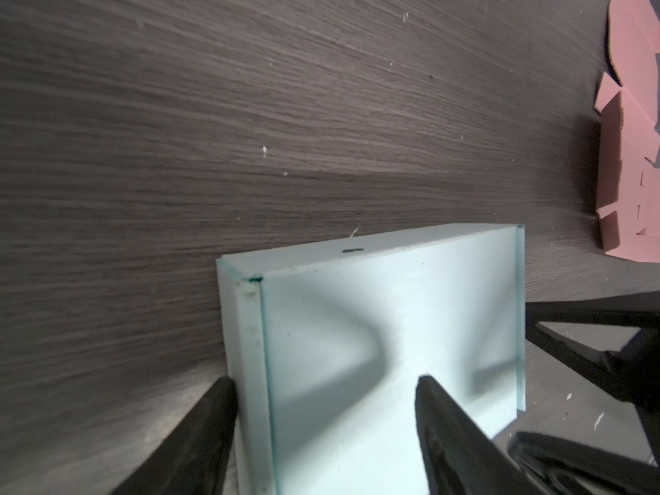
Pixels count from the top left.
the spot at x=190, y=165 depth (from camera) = 102mm
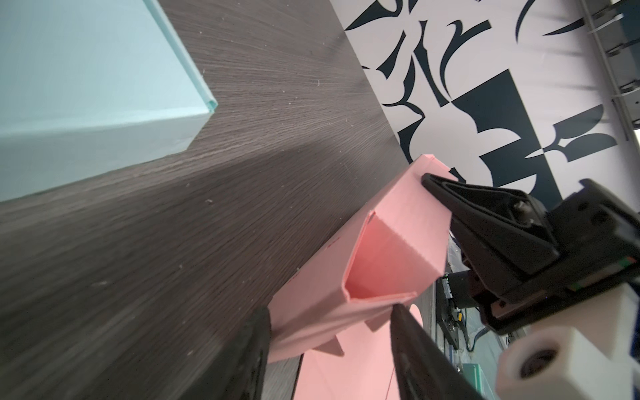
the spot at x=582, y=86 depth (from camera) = 503mm
